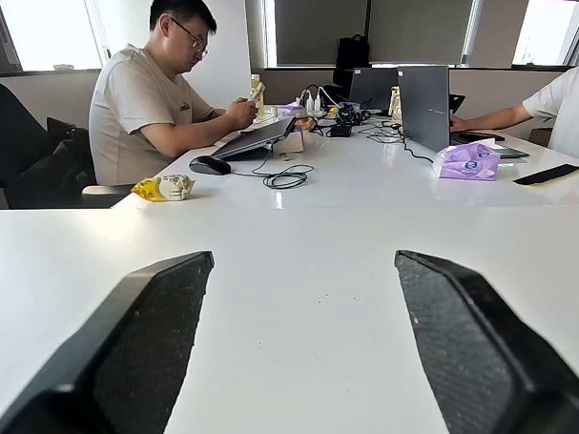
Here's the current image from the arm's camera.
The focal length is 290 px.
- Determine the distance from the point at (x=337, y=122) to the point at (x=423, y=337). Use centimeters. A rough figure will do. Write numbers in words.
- one hundred twenty-four centimetres
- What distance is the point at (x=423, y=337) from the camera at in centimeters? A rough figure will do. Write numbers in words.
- eight centimetres
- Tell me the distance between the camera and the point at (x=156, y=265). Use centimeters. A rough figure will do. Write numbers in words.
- eight centimetres
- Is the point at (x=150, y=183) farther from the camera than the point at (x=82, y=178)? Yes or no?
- no
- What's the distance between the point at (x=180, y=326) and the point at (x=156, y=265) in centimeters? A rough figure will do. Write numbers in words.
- two centimetres
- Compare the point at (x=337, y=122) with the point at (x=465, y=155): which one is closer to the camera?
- the point at (x=465, y=155)
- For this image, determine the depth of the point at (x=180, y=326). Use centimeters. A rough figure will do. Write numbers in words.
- eight centimetres
